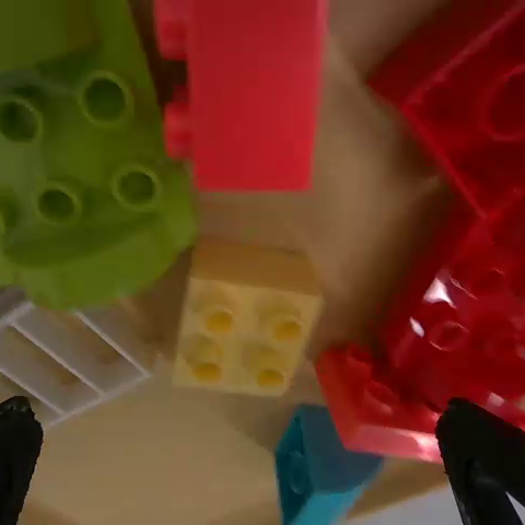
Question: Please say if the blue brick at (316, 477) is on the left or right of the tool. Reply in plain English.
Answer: In the photo, the blue brick at (316, 477) is found to the right of the gripper.

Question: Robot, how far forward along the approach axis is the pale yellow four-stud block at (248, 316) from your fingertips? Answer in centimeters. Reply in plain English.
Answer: The pale yellow four-stud block at (248, 316) lies ahead of the gripper tips, along the gripper axis, by 1.8 centimeters.

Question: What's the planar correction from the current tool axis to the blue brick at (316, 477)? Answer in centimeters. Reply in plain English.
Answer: To center the blue brick at (316, 477) on the tool axis, the gripper moves 2.6 centimeters right and 4.6 centimeters down.

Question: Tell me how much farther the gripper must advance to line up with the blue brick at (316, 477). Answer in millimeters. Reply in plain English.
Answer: For the fingertips to be even with the blue brick at (316, 477), the arm must advance 21 millimeters.

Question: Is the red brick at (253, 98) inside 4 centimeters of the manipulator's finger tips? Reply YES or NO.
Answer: NO.

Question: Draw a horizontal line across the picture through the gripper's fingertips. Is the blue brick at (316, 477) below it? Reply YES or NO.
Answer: YES.

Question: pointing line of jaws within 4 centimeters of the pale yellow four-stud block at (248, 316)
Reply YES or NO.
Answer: YES.

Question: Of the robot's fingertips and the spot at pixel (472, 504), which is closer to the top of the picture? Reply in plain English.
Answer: The robot's fingertips are nearer the top of the picture than the spot at pixel (472, 504).

